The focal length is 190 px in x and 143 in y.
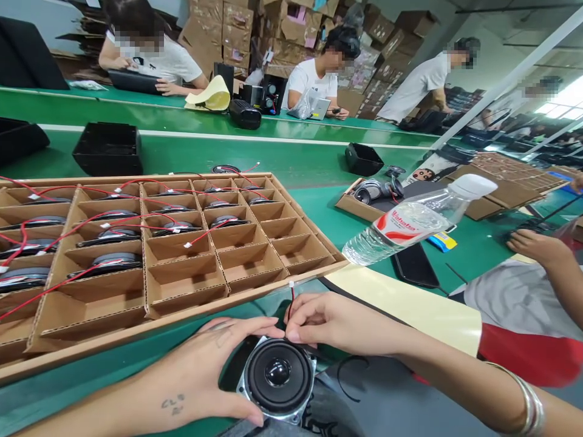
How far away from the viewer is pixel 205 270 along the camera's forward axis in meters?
0.241

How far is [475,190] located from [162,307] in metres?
0.355

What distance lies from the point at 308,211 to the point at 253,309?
0.300m

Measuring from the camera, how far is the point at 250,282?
20.9 cm

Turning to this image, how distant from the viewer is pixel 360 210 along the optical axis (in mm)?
455

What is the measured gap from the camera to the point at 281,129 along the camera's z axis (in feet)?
4.611

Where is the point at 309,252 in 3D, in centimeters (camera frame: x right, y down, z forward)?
(2.7, 7.4, 31.1)

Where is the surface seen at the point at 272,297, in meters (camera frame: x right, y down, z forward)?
(-0.028, 0.147, 0.262)

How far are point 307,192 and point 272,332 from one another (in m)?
0.403

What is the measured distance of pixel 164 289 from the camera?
23.0 cm

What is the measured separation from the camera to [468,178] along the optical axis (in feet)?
0.724

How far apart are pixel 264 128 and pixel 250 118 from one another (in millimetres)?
555

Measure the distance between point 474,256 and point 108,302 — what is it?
723 millimetres

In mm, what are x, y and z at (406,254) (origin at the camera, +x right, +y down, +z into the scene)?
(253, 106, 450)

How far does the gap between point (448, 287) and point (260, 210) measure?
40.1 cm

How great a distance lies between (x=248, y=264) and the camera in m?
0.291

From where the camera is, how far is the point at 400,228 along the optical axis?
263 millimetres

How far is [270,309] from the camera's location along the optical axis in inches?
9.81
